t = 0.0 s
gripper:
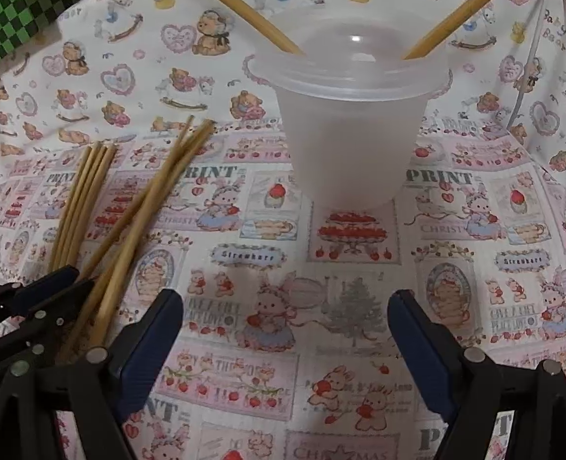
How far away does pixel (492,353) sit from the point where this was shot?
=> about 12.1 cm
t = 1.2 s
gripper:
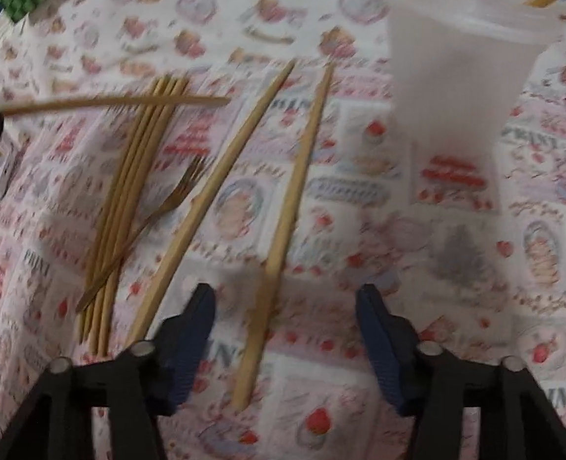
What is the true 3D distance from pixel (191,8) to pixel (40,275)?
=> about 24.4 cm
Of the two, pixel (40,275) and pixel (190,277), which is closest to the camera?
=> pixel (190,277)
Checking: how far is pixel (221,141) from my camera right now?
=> about 19.4 cm
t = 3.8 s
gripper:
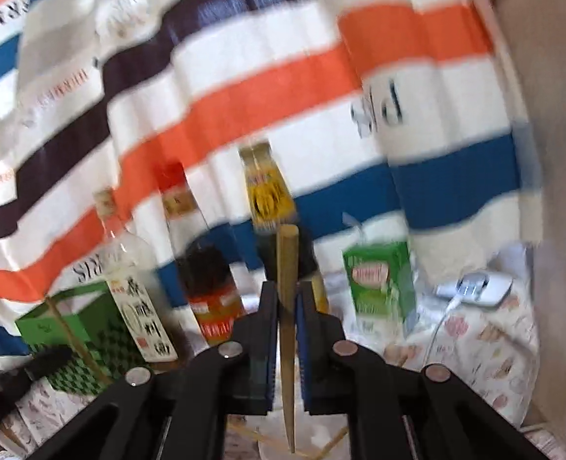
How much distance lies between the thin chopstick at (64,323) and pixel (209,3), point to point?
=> about 41.5 cm
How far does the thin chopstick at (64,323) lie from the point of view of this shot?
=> about 28.9 cm
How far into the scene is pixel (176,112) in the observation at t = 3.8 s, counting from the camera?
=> about 33.3 cm
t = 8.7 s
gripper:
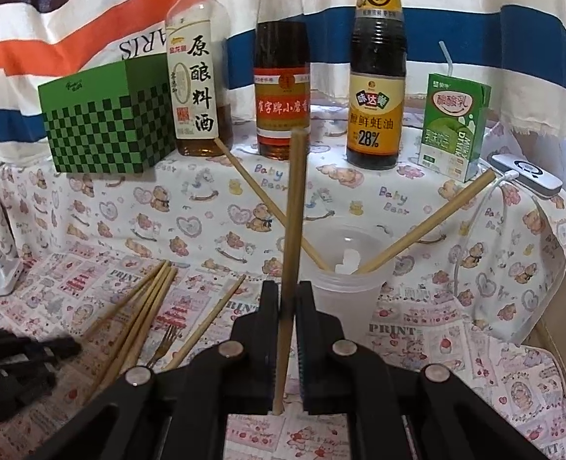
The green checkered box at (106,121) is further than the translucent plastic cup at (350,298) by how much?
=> about 4.2 cm
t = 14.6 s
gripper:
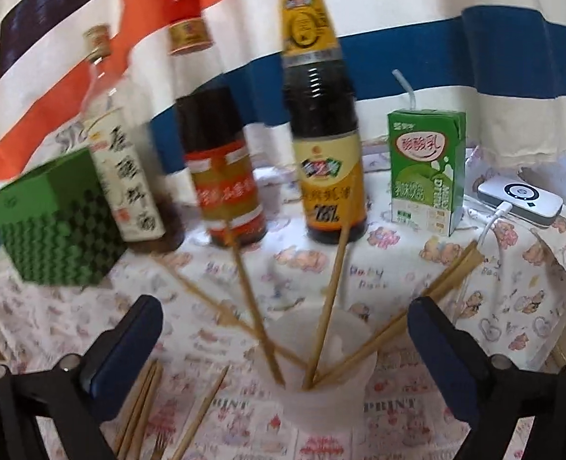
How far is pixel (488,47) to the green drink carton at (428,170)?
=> about 11.8 cm
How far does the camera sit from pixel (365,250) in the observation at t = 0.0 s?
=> about 16.7 cm
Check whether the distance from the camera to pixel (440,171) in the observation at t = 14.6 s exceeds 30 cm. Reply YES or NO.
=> NO
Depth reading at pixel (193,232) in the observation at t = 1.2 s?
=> about 16.5 cm
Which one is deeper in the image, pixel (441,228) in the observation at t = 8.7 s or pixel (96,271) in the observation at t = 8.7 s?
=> pixel (96,271) in the observation at t = 8.7 s
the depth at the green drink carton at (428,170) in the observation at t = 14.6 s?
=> about 23.2 cm
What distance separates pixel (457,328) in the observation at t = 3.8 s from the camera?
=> about 28.3 cm
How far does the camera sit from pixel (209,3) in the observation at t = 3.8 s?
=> about 25.9 cm
